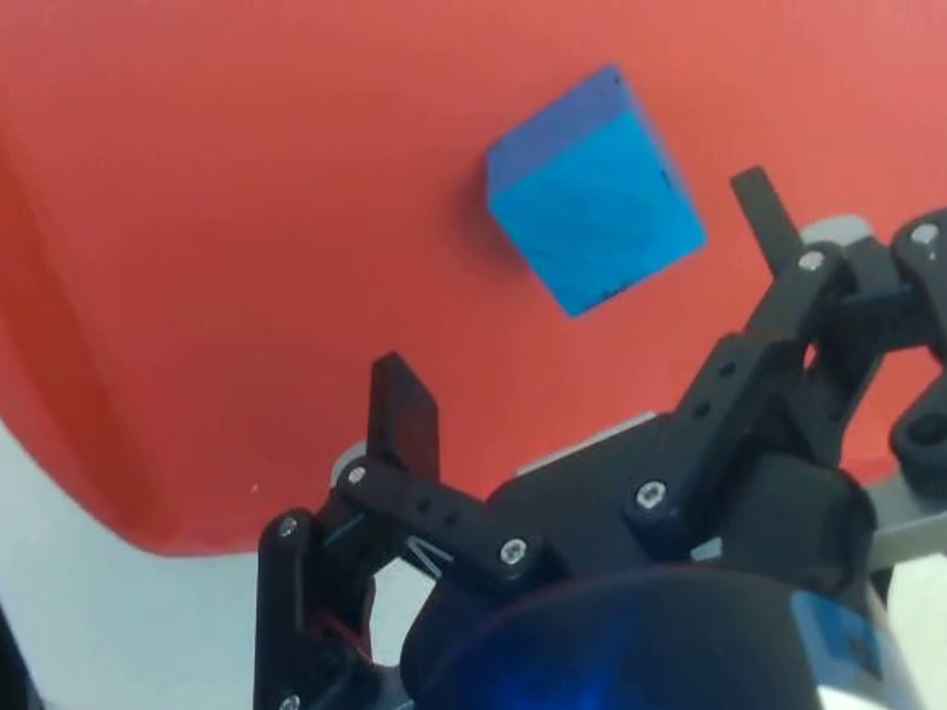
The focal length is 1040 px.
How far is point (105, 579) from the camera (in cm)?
48.0
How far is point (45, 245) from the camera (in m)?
0.372
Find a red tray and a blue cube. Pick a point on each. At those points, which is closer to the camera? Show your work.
Red tray: pixel (185, 240), depth ≈ 37.4 cm
Blue cube: pixel (594, 190), depth ≈ 30.4 cm
Compare the depths: 30.4 < 37.4
Answer: blue cube
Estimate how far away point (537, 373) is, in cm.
39.9
